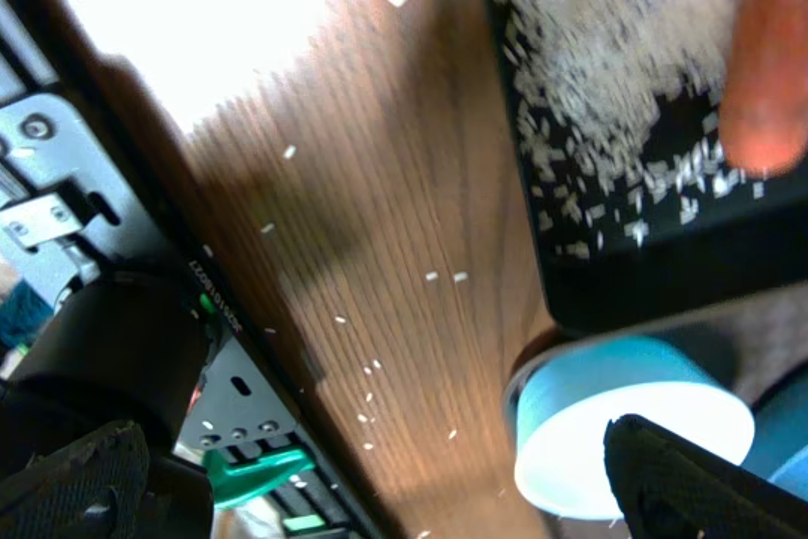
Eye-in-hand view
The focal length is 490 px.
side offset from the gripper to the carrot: Right by 5.2 inches
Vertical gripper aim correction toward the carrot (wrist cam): Up
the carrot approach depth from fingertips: 3.9 inches
